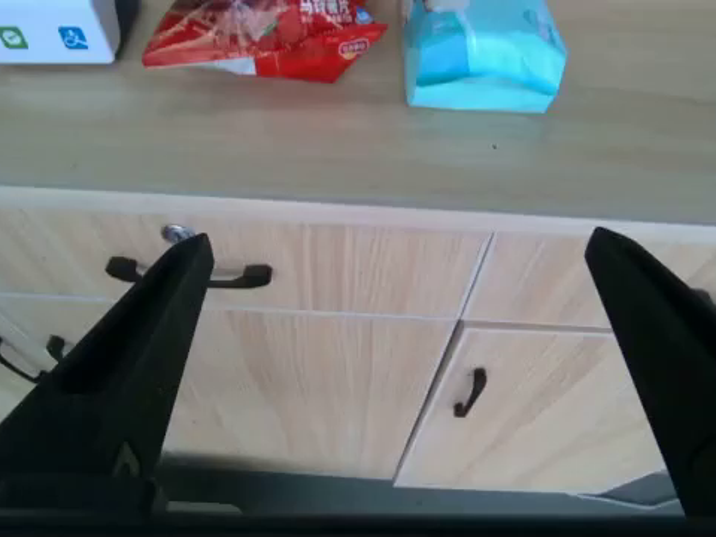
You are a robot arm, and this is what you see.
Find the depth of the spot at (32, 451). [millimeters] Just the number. 63
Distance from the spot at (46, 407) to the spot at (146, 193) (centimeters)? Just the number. 25.0
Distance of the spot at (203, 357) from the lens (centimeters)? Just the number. 51.5
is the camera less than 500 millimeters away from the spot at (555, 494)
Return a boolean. false
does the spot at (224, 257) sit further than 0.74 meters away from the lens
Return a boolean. false
